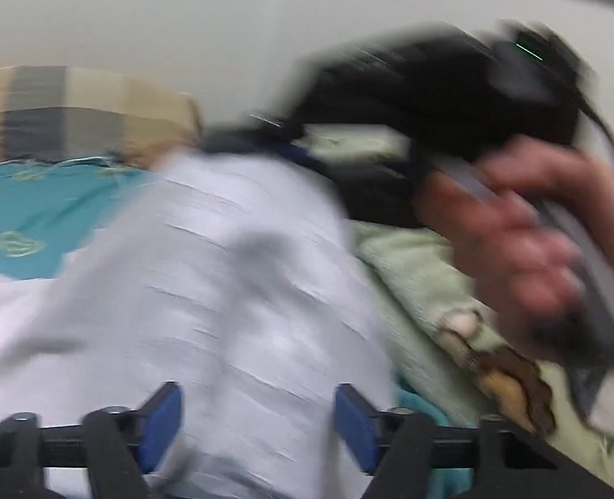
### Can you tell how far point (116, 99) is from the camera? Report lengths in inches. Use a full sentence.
The camera sees point (116, 99) at a depth of 44.0 inches.

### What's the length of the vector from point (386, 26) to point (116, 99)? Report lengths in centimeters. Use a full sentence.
Point (386, 26) and point (116, 99) are 85.2 centimeters apart.

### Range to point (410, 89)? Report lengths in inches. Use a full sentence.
Looking through the camera, point (410, 89) is about 7.3 inches away.

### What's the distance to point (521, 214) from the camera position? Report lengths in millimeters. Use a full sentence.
Point (521, 214) has a depth from the camera of 172 millimeters.

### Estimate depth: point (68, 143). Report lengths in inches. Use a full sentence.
The range from the camera to point (68, 143) is 38.4 inches.

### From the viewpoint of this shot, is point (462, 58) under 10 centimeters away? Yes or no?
no

